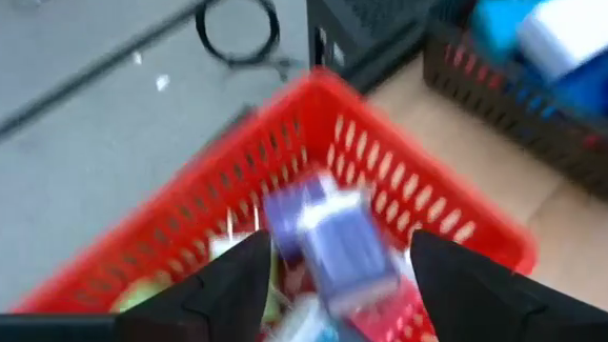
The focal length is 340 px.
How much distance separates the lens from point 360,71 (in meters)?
0.197

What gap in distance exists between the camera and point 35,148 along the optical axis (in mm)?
1117

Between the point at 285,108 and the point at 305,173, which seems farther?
the point at 305,173

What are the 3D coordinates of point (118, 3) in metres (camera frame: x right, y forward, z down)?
(-0.751, 1.396, -0.676)

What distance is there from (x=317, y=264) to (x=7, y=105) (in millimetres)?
1552

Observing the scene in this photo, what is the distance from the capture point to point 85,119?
1.152 metres

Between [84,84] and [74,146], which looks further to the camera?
[84,84]

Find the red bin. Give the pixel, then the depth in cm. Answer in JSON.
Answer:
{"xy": [390, 188], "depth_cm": 15.2}

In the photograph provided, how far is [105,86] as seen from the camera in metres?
1.206

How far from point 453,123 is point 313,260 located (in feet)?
0.424

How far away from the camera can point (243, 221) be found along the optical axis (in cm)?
16.7

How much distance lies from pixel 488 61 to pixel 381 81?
0.195ft

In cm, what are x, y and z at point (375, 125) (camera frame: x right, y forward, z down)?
(2.9, 13.9, -1.8)

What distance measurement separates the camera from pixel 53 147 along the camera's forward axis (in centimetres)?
111.1

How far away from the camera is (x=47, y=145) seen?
3.664 ft

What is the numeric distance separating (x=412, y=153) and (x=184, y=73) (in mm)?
1210

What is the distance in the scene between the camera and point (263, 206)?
0.560 feet
